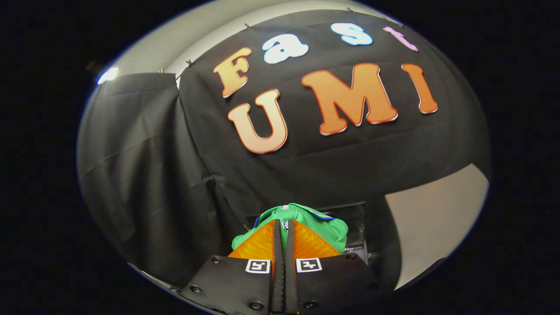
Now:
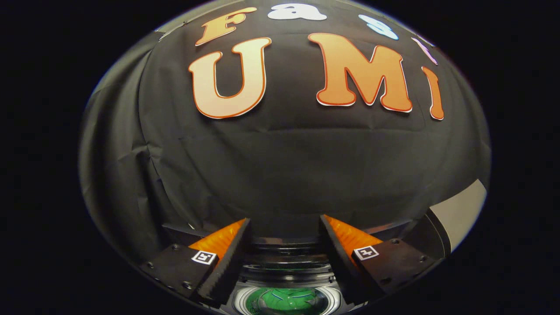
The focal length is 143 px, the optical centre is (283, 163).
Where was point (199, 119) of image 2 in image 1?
[247, 154]
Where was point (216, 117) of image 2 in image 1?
[261, 152]
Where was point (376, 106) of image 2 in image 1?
[364, 124]
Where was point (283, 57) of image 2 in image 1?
[291, 103]
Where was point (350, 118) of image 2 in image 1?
[348, 138]
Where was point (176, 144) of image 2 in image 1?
[234, 171]
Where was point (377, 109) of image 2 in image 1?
[366, 126]
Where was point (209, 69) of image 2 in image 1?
[245, 118]
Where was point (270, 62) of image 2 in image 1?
[283, 109]
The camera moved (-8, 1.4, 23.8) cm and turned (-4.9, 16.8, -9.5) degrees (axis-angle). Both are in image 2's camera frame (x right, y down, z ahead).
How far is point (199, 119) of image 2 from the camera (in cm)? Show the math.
Match in image 1: (247, 154)
Lens distortion: too large to triangulate
Depth by eye ≈ 42.9 cm
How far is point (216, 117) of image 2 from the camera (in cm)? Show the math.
Match in image 1: (261, 152)
Lens distortion: too large to triangulate
Depth by eye ≈ 41.2 cm
